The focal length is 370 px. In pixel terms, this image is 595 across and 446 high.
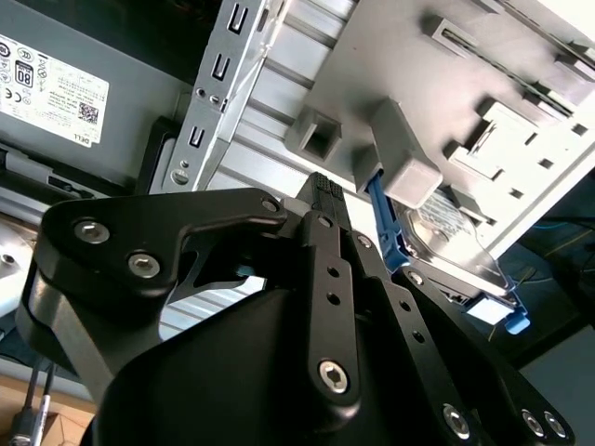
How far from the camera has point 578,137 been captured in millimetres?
350

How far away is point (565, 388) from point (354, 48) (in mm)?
1944

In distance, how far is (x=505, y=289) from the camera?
266 mm

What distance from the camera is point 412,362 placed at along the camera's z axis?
7.4cm

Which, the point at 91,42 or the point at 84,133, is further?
the point at 84,133

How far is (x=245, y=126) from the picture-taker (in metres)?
0.36

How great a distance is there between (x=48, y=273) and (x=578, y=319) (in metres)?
2.06

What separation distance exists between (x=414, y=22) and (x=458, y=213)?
171mm

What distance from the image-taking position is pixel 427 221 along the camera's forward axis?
289 mm

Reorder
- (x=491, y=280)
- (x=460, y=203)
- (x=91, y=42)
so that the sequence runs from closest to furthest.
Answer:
1. (x=91, y=42)
2. (x=491, y=280)
3. (x=460, y=203)

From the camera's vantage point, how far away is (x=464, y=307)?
268 mm

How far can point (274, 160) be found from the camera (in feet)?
1.25

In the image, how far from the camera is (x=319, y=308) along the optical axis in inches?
3.10

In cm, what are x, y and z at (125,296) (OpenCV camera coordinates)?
(-3.1, 1.4, 6.7)

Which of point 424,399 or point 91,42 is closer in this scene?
point 424,399

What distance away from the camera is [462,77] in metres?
0.32

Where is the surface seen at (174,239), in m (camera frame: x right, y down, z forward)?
(-0.027, 0.004, 0.082)

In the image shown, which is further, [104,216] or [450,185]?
[450,185]

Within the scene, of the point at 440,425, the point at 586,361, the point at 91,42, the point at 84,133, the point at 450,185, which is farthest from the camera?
the point at 586,361

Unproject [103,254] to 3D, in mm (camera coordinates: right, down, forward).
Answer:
(-37, 6, 70)

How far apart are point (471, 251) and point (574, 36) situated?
19.5cm

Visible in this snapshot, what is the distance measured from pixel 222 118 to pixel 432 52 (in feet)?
0.72

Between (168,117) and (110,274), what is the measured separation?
0.490 ft
